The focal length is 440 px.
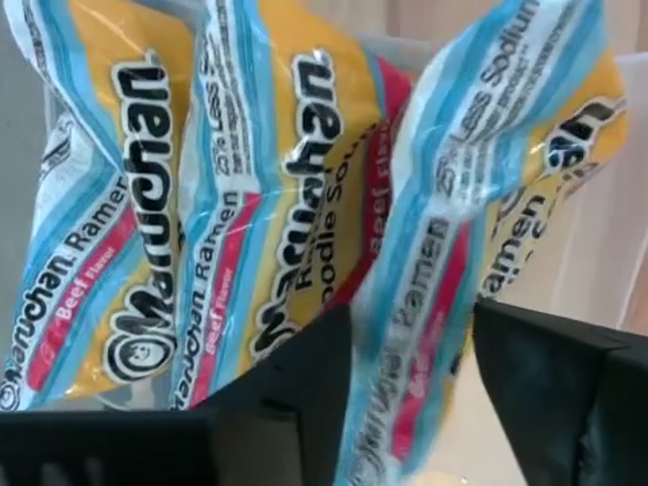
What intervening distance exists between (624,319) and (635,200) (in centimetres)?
5.5

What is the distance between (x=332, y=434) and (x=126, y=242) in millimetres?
86

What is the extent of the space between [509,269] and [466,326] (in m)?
0.023

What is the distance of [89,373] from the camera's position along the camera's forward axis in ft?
0.441

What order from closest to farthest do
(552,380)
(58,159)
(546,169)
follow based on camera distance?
(552,380), (546,169), (58,159)

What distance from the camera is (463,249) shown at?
0.088m

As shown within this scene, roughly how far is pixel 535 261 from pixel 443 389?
0.372ft

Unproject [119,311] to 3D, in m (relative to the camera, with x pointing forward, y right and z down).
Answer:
(0.132, -0.059, 0.020)

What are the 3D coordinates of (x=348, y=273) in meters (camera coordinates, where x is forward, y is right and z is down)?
(0.129, 0.008, 0.009)

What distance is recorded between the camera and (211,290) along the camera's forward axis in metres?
0.121

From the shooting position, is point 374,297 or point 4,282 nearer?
point 374,297

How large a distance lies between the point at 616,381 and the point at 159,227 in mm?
115

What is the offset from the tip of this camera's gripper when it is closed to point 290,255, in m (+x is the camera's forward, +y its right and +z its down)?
(0.005, -0.030, -0.017)

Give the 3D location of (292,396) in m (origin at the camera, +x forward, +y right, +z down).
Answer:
(0.062, -0.004, 0.022)

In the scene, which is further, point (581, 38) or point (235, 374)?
point (235, 374)

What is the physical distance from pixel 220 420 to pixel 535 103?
0.262 ft

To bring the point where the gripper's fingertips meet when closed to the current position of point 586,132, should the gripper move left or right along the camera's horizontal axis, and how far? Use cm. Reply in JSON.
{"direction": "right", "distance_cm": 3.4}

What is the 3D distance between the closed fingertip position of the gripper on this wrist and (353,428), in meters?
0.030

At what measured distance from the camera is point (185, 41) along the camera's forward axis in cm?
12.2

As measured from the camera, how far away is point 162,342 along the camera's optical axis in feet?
0.450

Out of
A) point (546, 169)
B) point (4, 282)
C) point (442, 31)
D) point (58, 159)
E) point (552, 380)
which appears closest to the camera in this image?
point (552, 380)

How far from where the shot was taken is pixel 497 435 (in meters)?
0.217

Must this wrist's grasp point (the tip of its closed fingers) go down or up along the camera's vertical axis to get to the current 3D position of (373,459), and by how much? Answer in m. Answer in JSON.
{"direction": "down", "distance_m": 0.035}

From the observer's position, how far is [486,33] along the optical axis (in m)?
0.080

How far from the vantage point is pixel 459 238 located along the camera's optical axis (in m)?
0.087

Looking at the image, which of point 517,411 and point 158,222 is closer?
point 517,411

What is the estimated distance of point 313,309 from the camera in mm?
124
